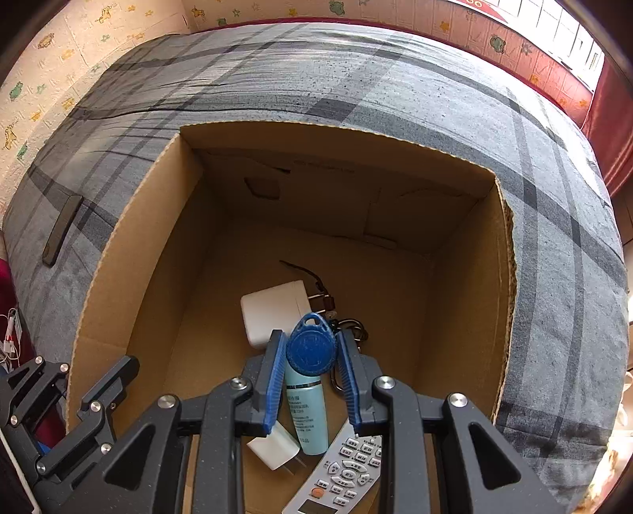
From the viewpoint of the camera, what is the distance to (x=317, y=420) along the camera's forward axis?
0.479 feet

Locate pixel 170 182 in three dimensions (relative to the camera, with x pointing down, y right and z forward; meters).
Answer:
(-0.063, -0.097, 0.138)

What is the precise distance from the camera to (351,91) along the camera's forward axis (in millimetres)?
299

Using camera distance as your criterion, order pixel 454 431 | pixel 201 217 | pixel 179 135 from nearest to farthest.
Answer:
pixel 454 431, pixel 179 135, pixel 201 217

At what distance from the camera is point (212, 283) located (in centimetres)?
20.9

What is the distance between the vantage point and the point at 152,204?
12.9cm

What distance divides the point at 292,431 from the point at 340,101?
0.402 metres

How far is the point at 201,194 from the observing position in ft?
0.585

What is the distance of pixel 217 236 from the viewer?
0.223 meters

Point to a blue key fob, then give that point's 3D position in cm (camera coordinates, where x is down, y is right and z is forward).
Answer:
(311, 348), at (3.6, 0.0, 11.6)

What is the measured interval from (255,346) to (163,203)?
0.119 m

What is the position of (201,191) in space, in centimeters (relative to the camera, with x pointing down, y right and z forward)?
(-6.8, -9.0, 17.6)

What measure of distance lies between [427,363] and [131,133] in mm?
608

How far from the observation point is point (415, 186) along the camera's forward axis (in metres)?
0.134

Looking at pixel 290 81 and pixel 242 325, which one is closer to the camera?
pixel 242 325

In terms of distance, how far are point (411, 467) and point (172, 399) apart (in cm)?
7.4

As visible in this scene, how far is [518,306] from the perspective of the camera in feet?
0.584

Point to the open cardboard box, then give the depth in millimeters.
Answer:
(131, 245), 119 millimeters

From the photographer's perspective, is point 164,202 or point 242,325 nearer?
point 164,202
